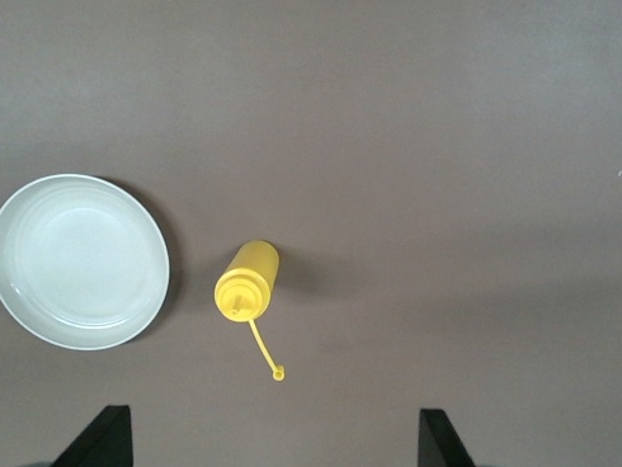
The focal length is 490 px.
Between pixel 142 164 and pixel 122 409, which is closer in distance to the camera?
pixel 122 409

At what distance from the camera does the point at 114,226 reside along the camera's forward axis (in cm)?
54.5

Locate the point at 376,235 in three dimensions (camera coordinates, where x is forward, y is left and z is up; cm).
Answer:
(54.8, -7.3, -0.2)

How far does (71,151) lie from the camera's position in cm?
53.5

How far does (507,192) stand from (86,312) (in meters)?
0.494

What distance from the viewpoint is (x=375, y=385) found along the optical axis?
58.5 centimetres

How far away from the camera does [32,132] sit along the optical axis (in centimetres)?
53.1

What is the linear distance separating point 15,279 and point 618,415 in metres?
0.730

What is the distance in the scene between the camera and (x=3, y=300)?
0.540 metres

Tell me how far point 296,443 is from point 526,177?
0.415 meters

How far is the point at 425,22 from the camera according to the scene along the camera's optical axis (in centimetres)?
50.7

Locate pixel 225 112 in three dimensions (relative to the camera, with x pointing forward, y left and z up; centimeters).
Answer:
(52.6, 9.1, 12.9)

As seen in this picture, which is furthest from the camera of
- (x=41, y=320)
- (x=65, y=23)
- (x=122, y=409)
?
(x=41, y=320)

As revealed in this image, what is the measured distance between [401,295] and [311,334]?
0.114 meters

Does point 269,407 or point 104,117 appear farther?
point 269,407

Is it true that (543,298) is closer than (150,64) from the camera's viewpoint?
No

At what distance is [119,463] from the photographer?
14.0 cm

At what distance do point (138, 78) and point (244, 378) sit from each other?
14.15 inches

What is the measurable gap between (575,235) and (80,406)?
618 millimetres

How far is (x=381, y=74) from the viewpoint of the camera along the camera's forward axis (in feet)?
1.696

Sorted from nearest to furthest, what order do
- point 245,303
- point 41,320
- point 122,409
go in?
point 122,409, point 245,303, point 41,320

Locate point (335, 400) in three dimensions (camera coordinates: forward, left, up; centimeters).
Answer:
(58.9, -3.0, -20.2)

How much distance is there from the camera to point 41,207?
21.15 inches
